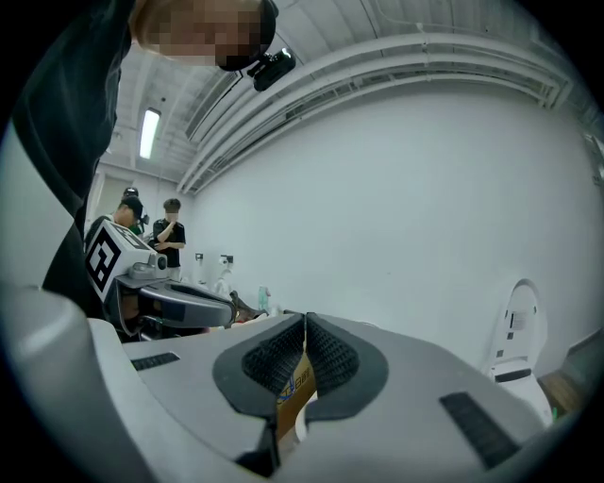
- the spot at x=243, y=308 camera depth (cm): 92.3
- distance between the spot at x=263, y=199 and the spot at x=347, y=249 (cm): 114.0
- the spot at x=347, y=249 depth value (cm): 99.1
